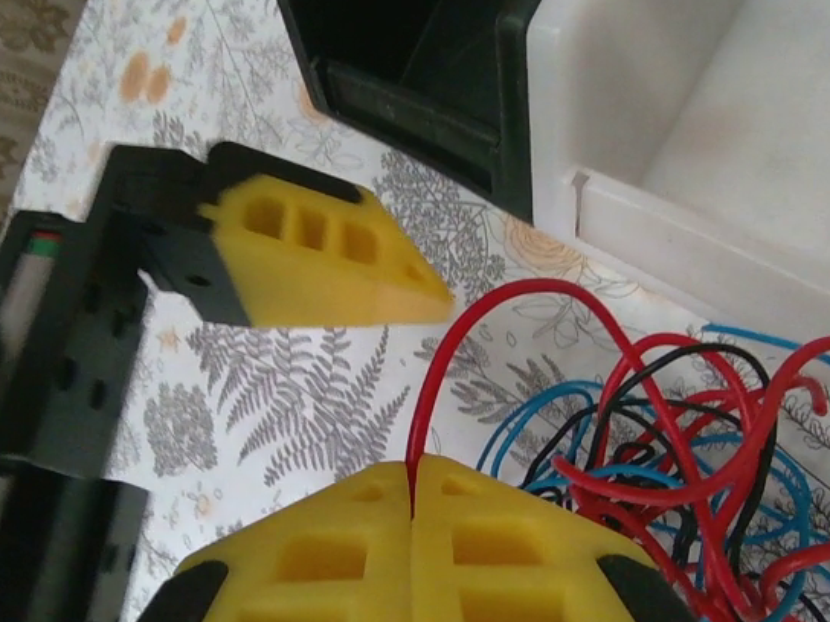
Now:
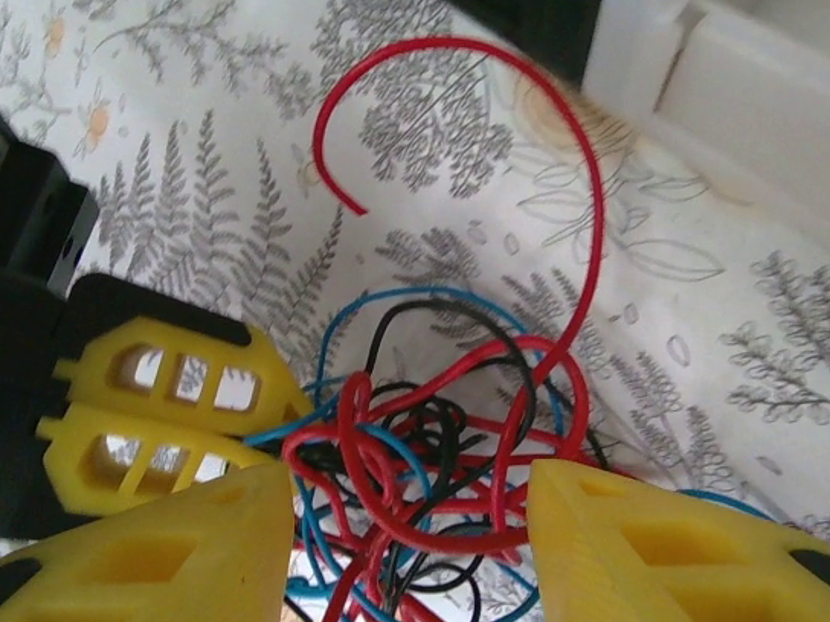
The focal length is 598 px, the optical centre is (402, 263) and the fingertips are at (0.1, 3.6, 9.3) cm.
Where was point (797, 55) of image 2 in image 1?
[641, 198]
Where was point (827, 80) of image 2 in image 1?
[659, 210]
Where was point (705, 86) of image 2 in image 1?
[599, 219]
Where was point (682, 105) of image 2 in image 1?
[591, 232]
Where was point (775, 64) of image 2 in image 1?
[631, 203]
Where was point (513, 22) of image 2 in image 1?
[487, 188]
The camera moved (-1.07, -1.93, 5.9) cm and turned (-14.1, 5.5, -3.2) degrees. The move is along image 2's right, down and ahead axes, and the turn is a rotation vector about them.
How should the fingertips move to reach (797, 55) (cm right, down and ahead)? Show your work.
Same point in image 1: (641, 198)
Lens distortion: small
With the camera's turn undone = (641, 198) rotated by (14.1, -5.5, 3.2) degrees = (595, 59)
Disparity in x = 595 − 797 = -202 px
Pixels from centre = 595 − 402 = 193 px
Depth = (focal length × move right − pixels from centre × move ahead) ÷ disparity = (598 × (-1.07) − 193 × 5.9) ÷ (-202) = (-639.86 − 1138.7) ÷ (-202) = -1778.56 ÷ (-202) = 8.8 cm
Right of the camera = (x − centre x) × depth ÷ focal length = (797 − 402) × 8.8 ÷ 598 = 5.8 cm
Down from the camera = (y − centre y) × depth ÷ focal length = (55 − 263) × 8.8 ÷ 598 = -3.1 cm
From the fingertips = (right, down, depth) − fingertips = (5.8, -3.1, 8.8) − (0.1, 3.6, 9.3) = (5.7, -6.7, -0.5) cm
If I closed now, would that point be between the fingertips? no
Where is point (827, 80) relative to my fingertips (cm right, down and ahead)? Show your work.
Same point in image 1: (659, 210)
Lens distortion: small
With the camera's turn undone = (659, 210) rotated by (14.1, -5.5, 3.2) degrees = (611, 74)
Disparity in x = 611 − 827 = -216 px
Pixels from centre = 611 − 402 = 209 px
Depth = (focal length × move right − pixels from centre × move ahead) ÷ disparity = (598 × (-1.07) − 209 × 5.9) ÷ (-216) = (-639.86 − 1233.1) ÷ (-216) = -1872.96 ÷ (-216) = 8.7 cm
Right of the camera ≈ 6.3 cm
Down from the camera ≈ -2.7 cm
From the fingertips = (right, down, depth) − fingertips = (6.3, -2.7, 8.7) − (0.1, 3.6, 9.3) = (6.2, -6.3, -0.6) cm
If I closed now, would that point be between the fingertips? no
